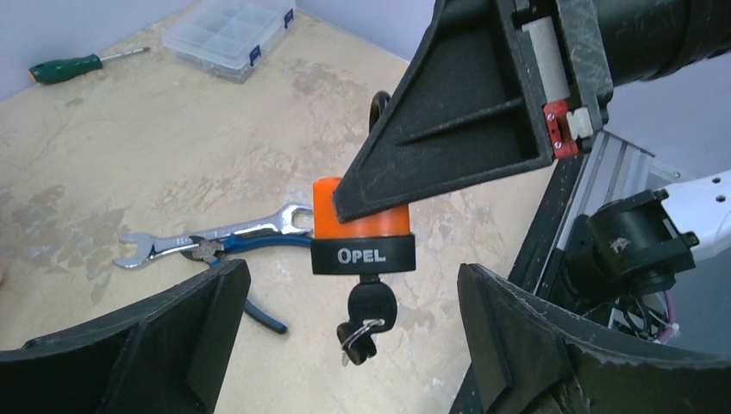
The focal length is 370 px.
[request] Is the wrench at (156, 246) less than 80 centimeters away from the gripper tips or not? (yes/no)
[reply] Yes.
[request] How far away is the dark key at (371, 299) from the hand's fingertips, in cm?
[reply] 1.9
